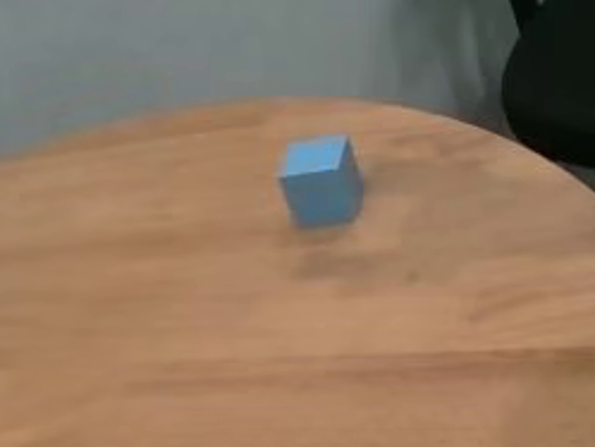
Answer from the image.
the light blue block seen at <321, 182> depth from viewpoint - 435 millimeters
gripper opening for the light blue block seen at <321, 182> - 36 millimeters
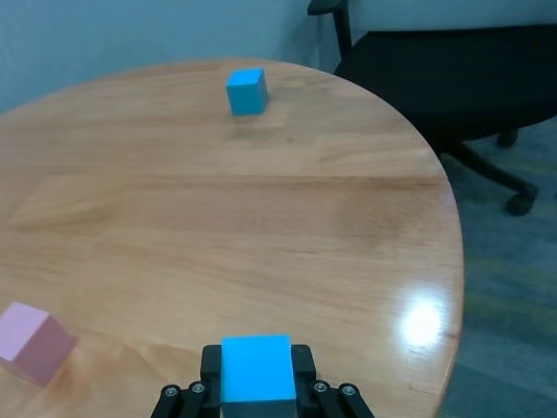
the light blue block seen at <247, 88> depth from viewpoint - 363 millimeters
